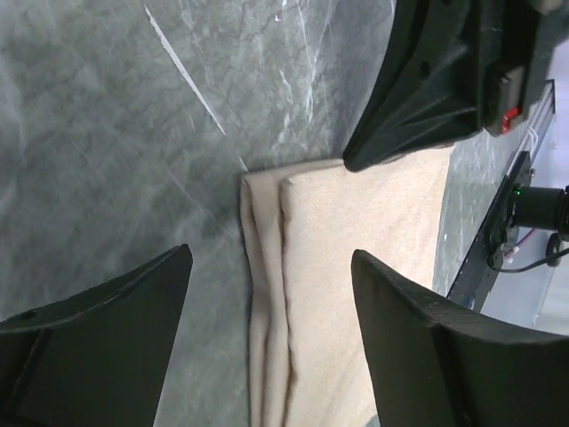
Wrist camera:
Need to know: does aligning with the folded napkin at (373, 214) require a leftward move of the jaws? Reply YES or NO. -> NO
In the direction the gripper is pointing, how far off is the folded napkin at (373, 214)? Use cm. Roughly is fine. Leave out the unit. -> 9
